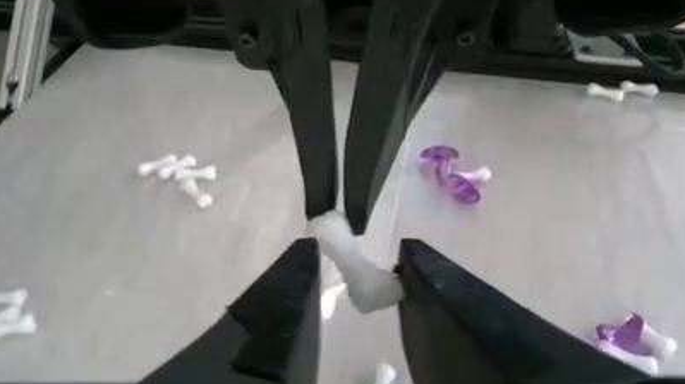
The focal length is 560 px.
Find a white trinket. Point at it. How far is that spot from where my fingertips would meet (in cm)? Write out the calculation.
Where the fingertips would meet: at (372, 270), depth ≈ 10.9 cm
White trinket: at (328, 232), depth ≈ 11.2 cm
Forward = object depth − fingertip depth = 11.2 − 10.9 = 0.3 cm
Right of the fingertips ≈ -0.8 cm
Down from the fingertips ≈ -0.7 cm
Straight-line distance = √(forward² + right² + down²) = √(0.3² + (-0.8)² + (-0.7)²) = 1.1 cm
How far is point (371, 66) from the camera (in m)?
0.123
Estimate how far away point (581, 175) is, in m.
0.344
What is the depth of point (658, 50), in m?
0.418
